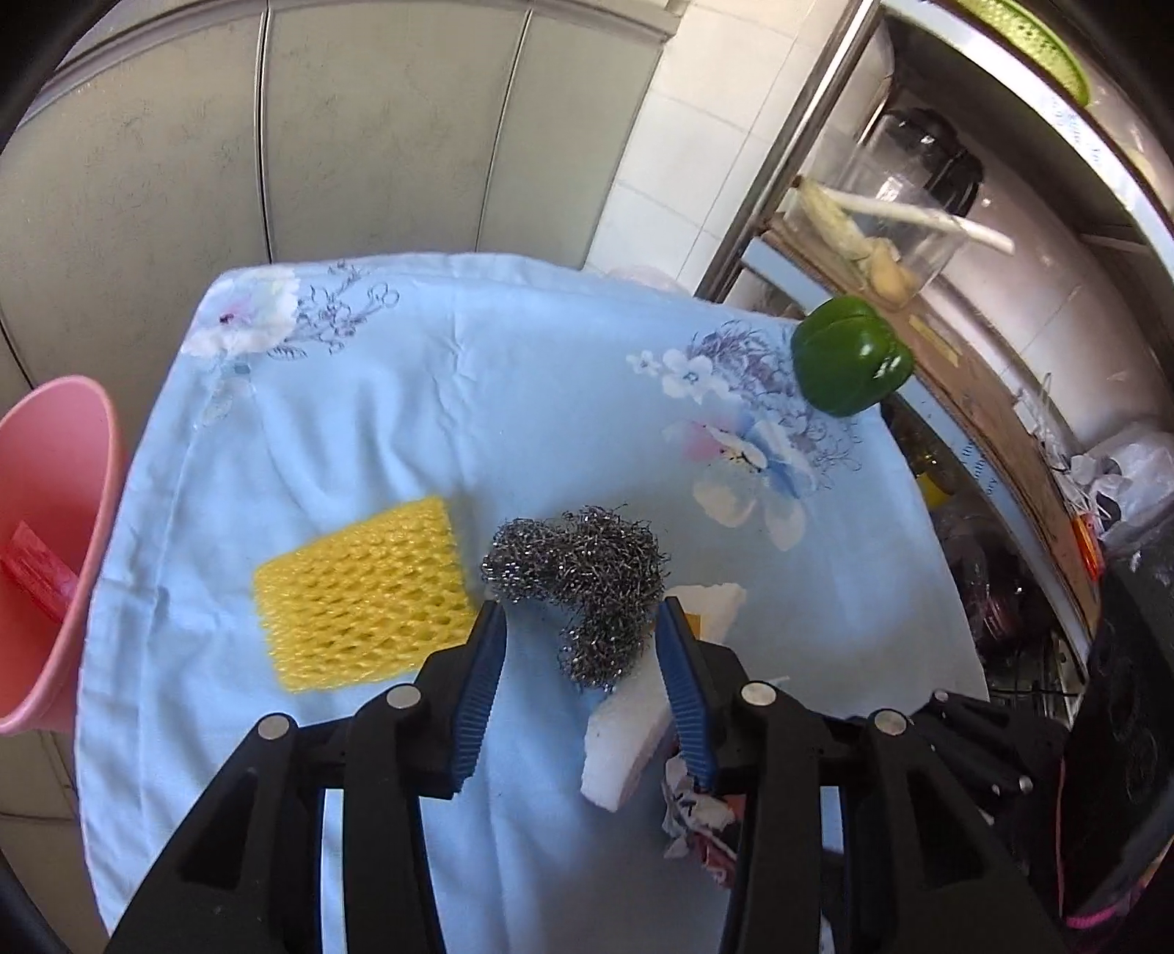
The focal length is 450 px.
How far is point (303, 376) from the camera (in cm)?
19.4
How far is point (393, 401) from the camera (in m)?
0.201
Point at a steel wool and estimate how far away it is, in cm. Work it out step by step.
Location: (580, 580)
Endpoints: (537, 519), (646, 644)
Size in pixels = √((646 − 537)² + (644 − 519)²) = 166 px
True size ≈ 5.9 cm
Depth = focal length × true size / size in pixels = 450 × 5.9 / 166 = 16.0 cm
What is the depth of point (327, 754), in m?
0.065
